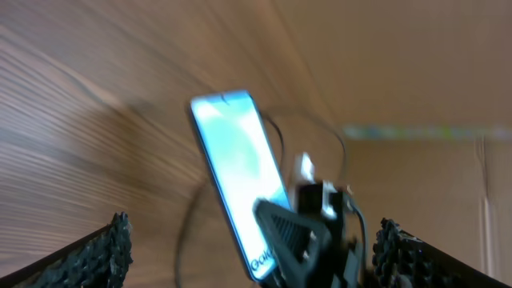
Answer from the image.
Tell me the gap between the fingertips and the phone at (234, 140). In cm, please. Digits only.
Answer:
14.0
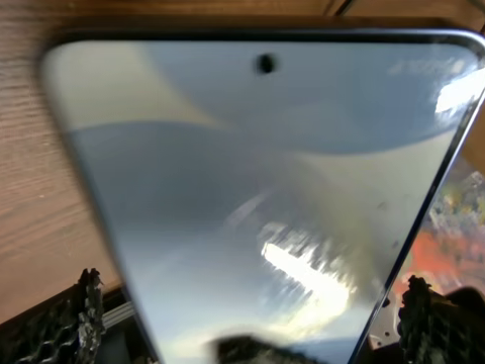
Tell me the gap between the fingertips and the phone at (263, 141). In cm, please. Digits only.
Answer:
5.4
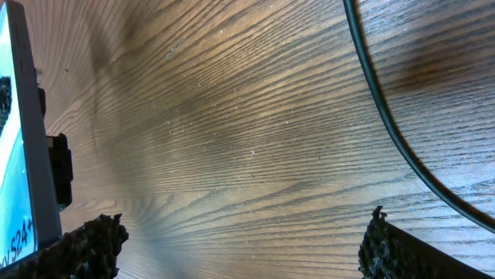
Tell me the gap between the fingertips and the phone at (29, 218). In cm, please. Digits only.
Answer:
7.7
